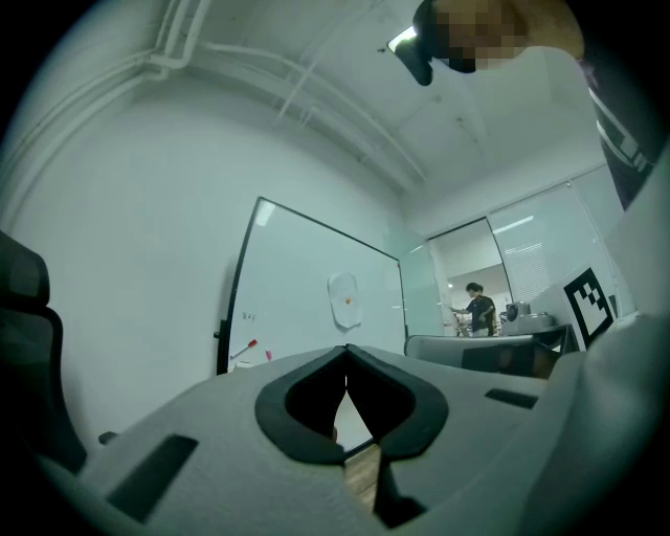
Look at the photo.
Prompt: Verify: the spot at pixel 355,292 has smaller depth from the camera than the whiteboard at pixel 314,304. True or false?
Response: false

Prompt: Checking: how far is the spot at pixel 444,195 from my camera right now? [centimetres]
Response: approximately 208.2 centimetres

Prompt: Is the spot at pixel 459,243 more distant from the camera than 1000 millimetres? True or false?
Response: true

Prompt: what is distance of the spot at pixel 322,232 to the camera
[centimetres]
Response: approximately 88.9 centimetres

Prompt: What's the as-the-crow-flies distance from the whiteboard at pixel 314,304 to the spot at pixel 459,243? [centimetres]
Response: approximately 257.5 centimetres

